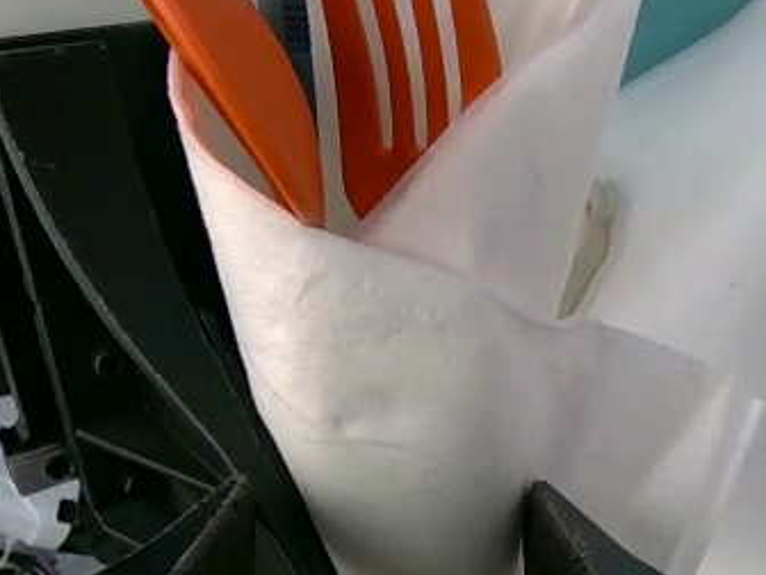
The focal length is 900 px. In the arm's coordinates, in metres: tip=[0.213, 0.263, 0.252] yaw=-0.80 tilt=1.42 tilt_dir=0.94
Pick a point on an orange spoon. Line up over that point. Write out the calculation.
Orange spoon: pixel (222, 37)
Spot straight below the gripper: (387, 499)
Gap right in the picture ≈ 0.041 m, after correcting for the viewing angle (in raw pixels, the point is left of the landing spot)
Gap up in the picture ≈ 0.027 m
Picture right, in the arm's axes = (cos(yaw), sin(yaw)) = (cos(-0.80), sin(-0.80)) = (0.697, -0.717)
Picture up, in the arm's axes = (-sin(yaw), cos(yaw)) = (0.717, 0.697)
Move = gap right · picture right + gap up · picture up = 0.041 · (0.697, -0.717) + 0.027 · (0.717, 0.697) = (0.048, -0.011) m
Goal = tip + move = (0.213, 0.263) + (0.048, -0.011) = (0.261, 0.252) m
Length of the move = √(0.048² + (-0.011)²) = 0.049 m
Lined up to begin with (within 0.02 m)? 0.049 ≥ 0.02, so no
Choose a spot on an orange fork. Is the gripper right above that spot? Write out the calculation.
Orange fork: pixel (372, 165)
Spot straight below the gripper: (387, 499)
Gap right in the picture ≈ 0.037 m
Gap up in the picture ≈ 0.027 m
Picture right, in the arm's axes = (cos(yaw), sin(yaw)) = (cos(-0.80), sin(-0.80)) = (0.697, -0.717)
Picture up, in the arm's axes = (-sin(yaw), cos(yaw)) = (0.717, 0.697)
Move = gap right · picture right + gap up · picture up = 0.037 · (0.697, -0.717) + 0.027 · (0.717, 0.697) = (0.045, -0.008) m
Goal = tip + move = (0.213, 0.263) + (0.045, -0.008) = (0.258, 0.255) m
Length of the move = √(0.045² + (-0.008)²) = 0.046 m
Lined up (within 0.02 m)? 0.046 ≥ 0.02, so no
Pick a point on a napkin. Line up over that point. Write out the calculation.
Napkin: pixel (425, 386)
Spot straight below the gripper: (387, 499)
Gap right in the picture ≈ 0.029 m
Gap up in the picture ≈ 0.003 m
Picture right, in the arm's axes = (cos(yaw), sin(yaw)) = (cos(-0.80), sin(-0.80)) = (0.697, -0.717)
Picture up, in the arm's axes = (-sin(yaw), cos(yaw)) = (0.717, 0.697)
Move = gap right · picture right + gap up · picture up = 0.029 · (0.697, -0.717) + 0.003 · (0.717, 0.697) = (0.022, -0.019) m
Goal = tip + move = (0.213, 0.263) + (0.022, -0.019) = (0.235, 0.244) m
Length of the move = √(0.022² + (-0.019)²) = 0.029 m
Lined up to begin with (within 0.02 m)? 0.029 ≥ 0.02, so no
